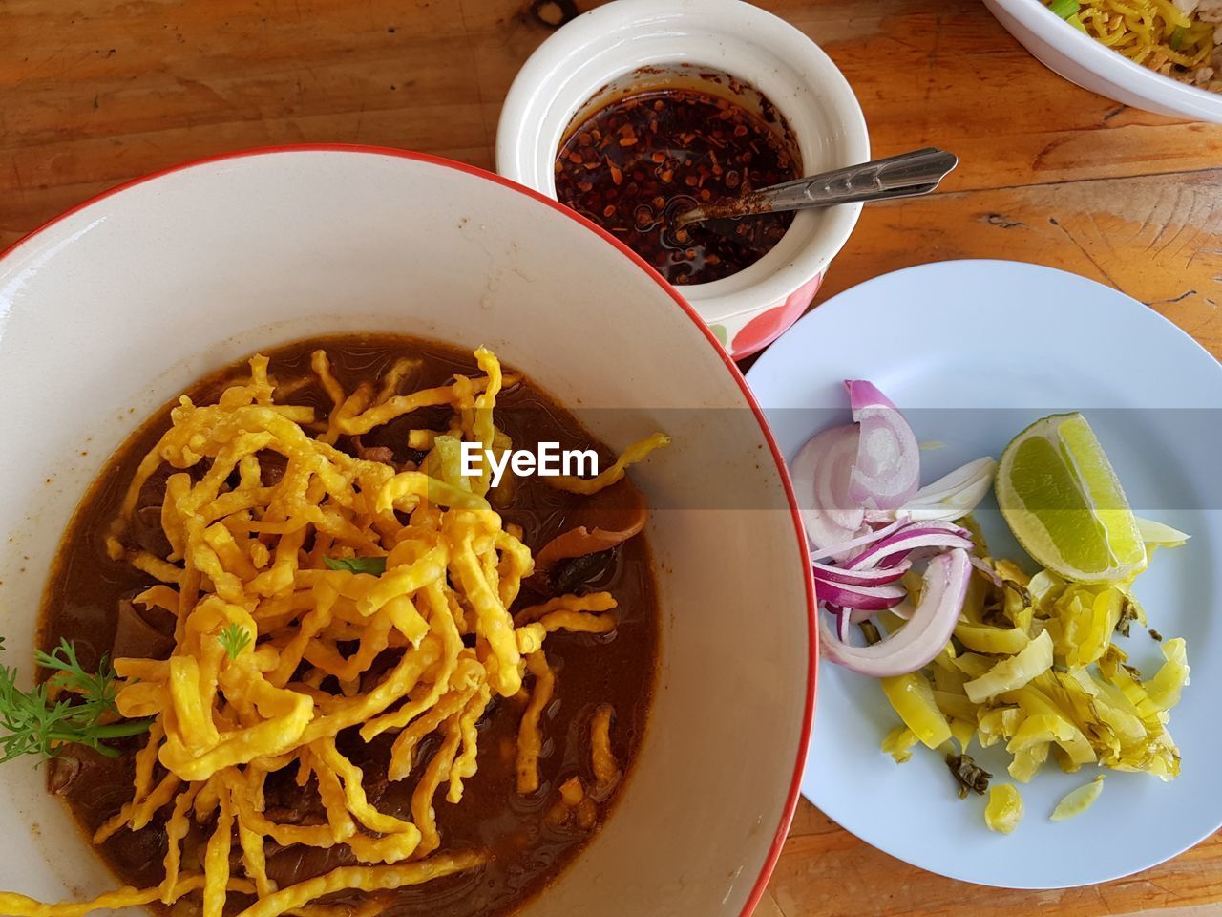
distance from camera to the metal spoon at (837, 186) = 315 mm
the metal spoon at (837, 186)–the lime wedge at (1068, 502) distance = 104 mm
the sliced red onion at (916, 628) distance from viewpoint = 340 mm
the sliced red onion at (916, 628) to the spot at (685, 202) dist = 125 mm
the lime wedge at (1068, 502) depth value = 343 mm
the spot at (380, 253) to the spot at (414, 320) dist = 21 mm
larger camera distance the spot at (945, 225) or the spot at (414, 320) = The spot at (945, 225)
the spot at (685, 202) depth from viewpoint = 342 mm
